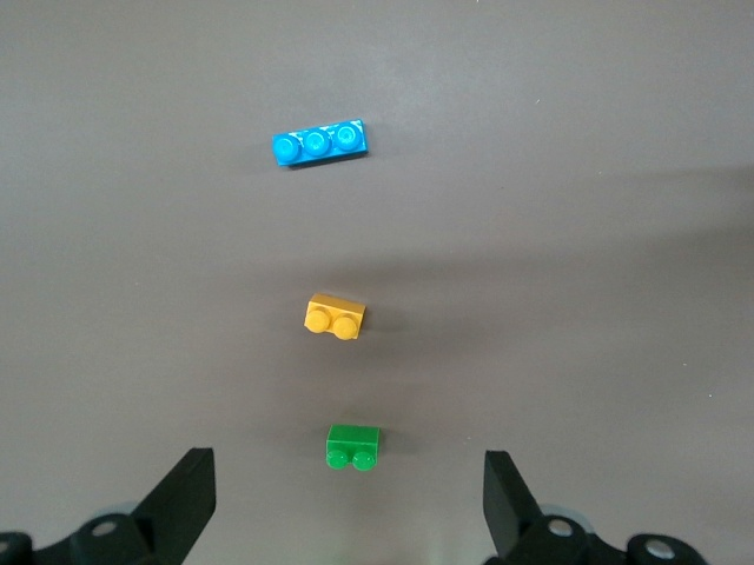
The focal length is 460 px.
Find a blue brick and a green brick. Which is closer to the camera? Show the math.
Blue brick: at (344, 138), depth ≈ 45.4 cm
Green brick: at (351, 444), depth ≈ 55.9 cm
Compare the depths: 45.4 < 55.9
Closer to the camera: blue brick
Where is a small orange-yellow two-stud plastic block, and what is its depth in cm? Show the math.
Pixel: (338, 317)
Opposite edges: (306, 310), (360, 323)
Span in pixels = √((360 - 306)² + (323 - 310)²) = 56 px
Actual span ≈ 6.2 cm
Depth = focal length × actual span / span in pixels = 460 × 6.2 / 56 = 50.9 cm
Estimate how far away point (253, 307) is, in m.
0.553
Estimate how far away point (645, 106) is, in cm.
47.9
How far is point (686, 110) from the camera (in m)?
0.478
